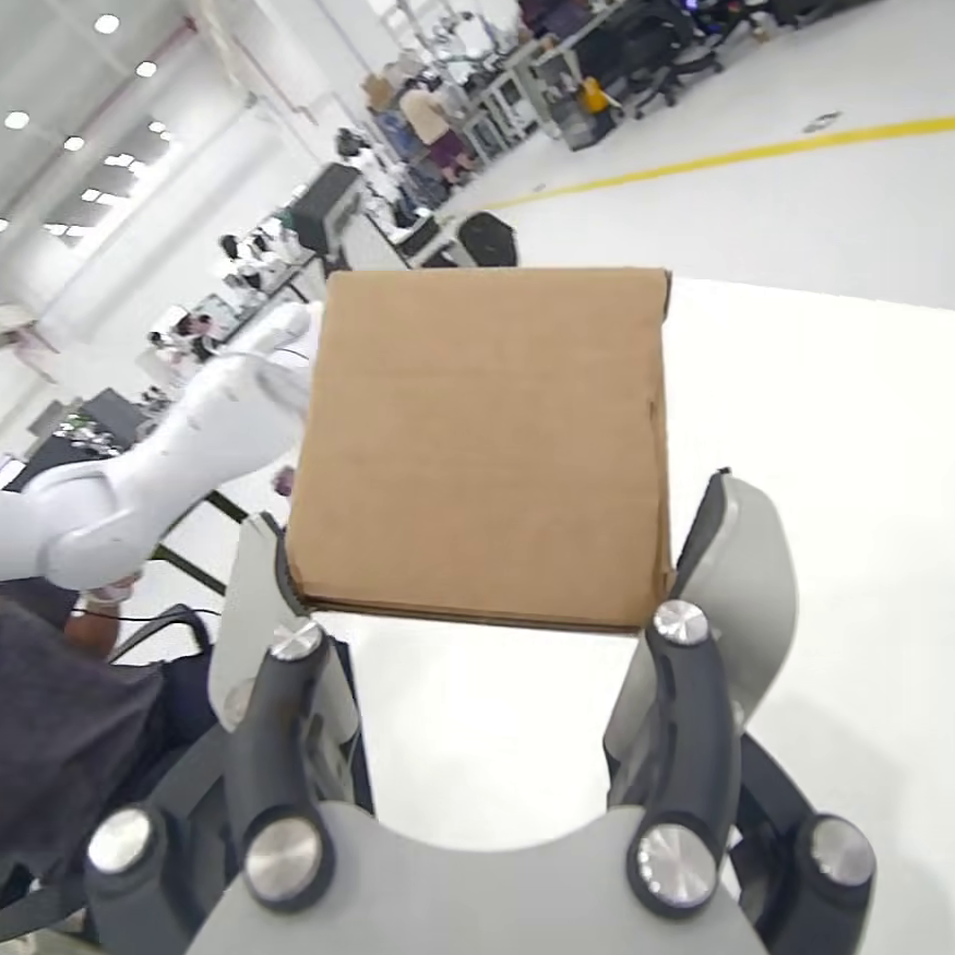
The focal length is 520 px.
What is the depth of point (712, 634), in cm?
8.4
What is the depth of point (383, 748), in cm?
47.2
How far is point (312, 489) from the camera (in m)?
0.112
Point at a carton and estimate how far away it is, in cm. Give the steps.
Pixel: (486, 440)
Edge pixels: (301, 451), (667, 451)
Apparent size = 667 - 301 = 366 px
Actual size ≈ 8.0 cm
Depth = focal length * actual size / apparent size = 520 * 8.0 / 366 = 11.4 cm
